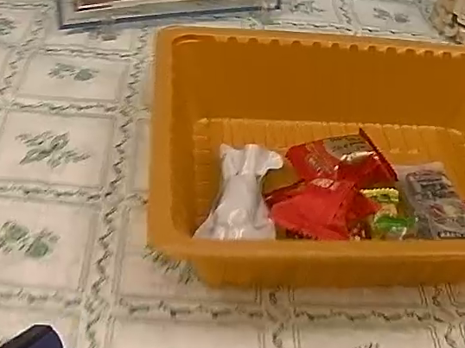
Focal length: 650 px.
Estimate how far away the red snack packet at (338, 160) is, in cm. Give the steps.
Physical size ≈ 6.2 cm
Opposite edges: (291, 166), (384, 156)
Size in the image = sqrt((384 - 291)^2 + (166 - 156)^2) = 94 px
Distance = focal length * physical size / size in the image = 650 * 6.2 / 94 = 42.9 cm
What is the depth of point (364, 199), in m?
0.388
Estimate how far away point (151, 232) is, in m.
0.304
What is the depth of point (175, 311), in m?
0.346
